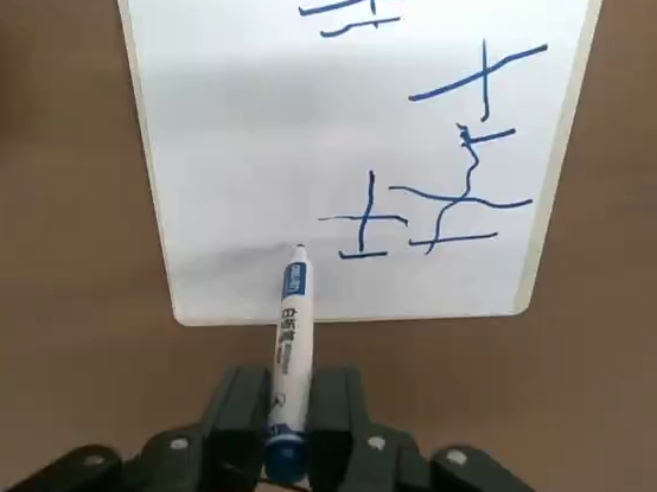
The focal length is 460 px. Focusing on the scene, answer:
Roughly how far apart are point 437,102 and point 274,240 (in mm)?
113

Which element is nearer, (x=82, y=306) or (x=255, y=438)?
(x=255, y=438)

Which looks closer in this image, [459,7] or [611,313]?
[459,7]

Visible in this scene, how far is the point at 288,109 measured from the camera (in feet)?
0.744

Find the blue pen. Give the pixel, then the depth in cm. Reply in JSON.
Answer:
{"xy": [293, 347], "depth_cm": 15.2}

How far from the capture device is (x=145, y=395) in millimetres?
309

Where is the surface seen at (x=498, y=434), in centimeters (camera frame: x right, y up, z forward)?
(12.9, -14.3, 34.7)

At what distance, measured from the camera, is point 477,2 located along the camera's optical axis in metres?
0.210

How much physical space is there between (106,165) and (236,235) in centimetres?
7.6

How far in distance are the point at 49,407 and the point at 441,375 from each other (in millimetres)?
270

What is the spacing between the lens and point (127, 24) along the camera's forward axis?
20.6 cm

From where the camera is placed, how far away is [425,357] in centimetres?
30.7

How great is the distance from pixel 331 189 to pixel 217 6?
0.336 ft

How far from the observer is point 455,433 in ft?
1.128

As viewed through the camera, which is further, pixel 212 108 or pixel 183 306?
pixel 183 306

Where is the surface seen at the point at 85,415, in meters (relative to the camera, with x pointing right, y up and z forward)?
(-0.169, -0.118, 0.315)

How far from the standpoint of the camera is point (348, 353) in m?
0.302

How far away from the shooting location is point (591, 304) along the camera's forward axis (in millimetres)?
295
